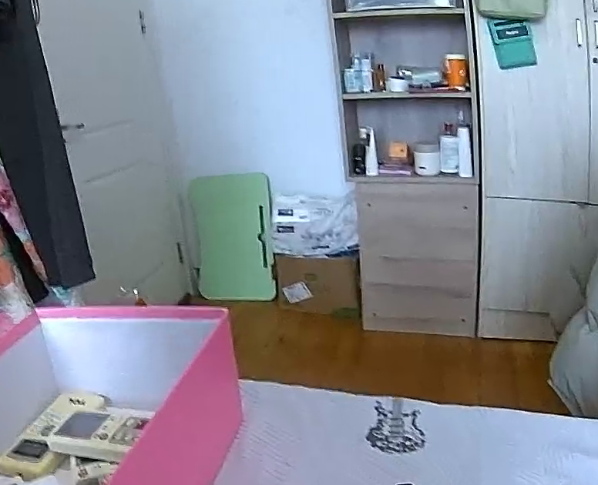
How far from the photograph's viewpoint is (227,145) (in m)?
2.57

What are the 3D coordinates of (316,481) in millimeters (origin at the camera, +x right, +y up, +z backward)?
(15, -183, -417)

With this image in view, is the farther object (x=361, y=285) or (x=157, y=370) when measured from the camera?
(x=361, y=285)

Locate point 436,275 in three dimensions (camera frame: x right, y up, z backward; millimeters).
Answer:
(517, -114, -2136)

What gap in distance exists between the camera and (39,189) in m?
1.05

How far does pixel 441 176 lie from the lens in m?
2.08

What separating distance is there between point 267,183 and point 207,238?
407 millimetres

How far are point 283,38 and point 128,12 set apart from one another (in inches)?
26.02

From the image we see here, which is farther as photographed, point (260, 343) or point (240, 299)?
point (240, 299)

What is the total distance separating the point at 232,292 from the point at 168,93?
0.98 metres

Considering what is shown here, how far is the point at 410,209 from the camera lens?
209.1 cm

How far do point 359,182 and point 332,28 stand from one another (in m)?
0.58

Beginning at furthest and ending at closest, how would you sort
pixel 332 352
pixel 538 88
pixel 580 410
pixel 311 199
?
pixel 311 199 > pixel 332 352 > pixel 538 88 > pixel 580 410

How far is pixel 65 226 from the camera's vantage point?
1.06 meters

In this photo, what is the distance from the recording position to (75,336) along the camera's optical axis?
516mm

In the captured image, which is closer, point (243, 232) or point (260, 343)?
point (260, 343)

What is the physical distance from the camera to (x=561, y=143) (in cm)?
184.8

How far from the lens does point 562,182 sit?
188.1 cm

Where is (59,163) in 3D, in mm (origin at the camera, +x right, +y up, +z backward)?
(-457, 169, -1053)

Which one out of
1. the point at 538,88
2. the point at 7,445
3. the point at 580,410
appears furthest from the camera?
the point at 538,88

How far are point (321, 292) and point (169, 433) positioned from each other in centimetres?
207.6

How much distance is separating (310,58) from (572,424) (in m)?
2.09

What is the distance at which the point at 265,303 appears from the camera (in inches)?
102.50
